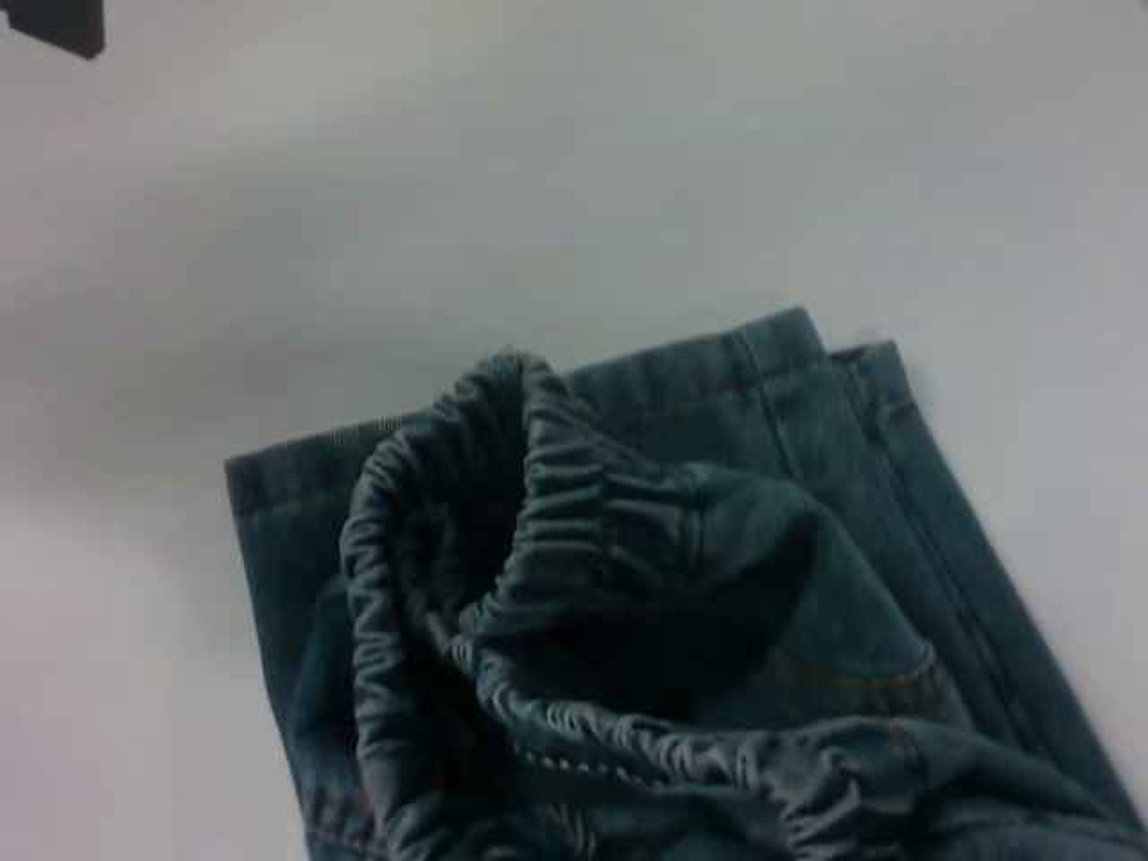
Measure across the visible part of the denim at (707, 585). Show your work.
True span: about 19.4 cm
Edge pixels: (250, 585), (1010, 585)
Span in pixels = 1010 - 250 = 760 px
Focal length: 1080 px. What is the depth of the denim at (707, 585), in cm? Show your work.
Distance from the camera = focal length * true span / span in pixels = 1080 * 19.4 / 760 = 27.6 cm
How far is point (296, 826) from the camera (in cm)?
27.2
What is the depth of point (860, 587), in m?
0.268
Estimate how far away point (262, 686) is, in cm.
28.7
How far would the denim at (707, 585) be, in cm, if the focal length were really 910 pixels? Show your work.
Distance from the camera = focal length * true span / span in pixels = 910 * 19.4 / 760 = 23.2 cm
